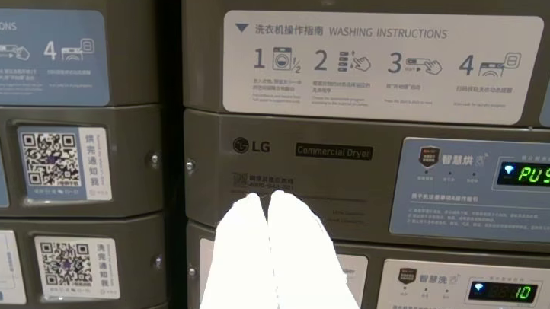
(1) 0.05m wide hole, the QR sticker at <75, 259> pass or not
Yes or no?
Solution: no
